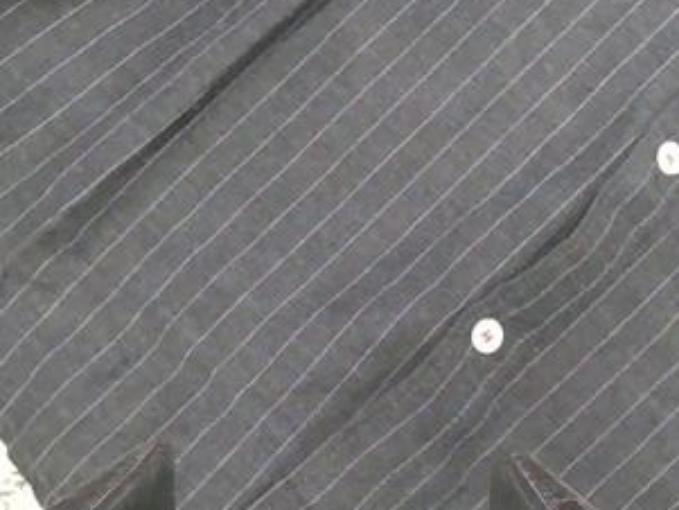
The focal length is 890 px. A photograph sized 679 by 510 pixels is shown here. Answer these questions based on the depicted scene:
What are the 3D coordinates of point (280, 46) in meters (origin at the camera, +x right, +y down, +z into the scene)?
(-0.021, -0.074, 0.329)

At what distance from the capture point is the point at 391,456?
30.1cm

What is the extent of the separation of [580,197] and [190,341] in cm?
14.5

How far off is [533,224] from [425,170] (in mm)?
43

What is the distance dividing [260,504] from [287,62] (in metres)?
0.158

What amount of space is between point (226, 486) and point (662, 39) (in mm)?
222

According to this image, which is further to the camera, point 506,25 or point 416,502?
point 506,25

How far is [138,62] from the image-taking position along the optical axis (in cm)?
32.6

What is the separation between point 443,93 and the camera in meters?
0.323

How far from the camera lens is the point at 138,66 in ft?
1.066

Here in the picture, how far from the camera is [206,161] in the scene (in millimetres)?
323

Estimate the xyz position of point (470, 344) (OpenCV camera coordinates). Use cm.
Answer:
(4.5, 3.1, 30.2)

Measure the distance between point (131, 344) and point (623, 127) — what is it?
0.621 ft

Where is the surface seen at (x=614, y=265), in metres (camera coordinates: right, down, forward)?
(0.096, 0.004, 0.308)

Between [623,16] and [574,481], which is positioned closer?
[574,481]

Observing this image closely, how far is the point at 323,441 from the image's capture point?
0.993 ft

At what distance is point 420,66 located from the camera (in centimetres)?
32.5

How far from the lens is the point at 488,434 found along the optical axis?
301mm

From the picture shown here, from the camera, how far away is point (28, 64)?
1.033 feet

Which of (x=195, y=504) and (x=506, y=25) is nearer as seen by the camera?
(x=195, y=504)

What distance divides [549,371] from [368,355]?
6.3cm
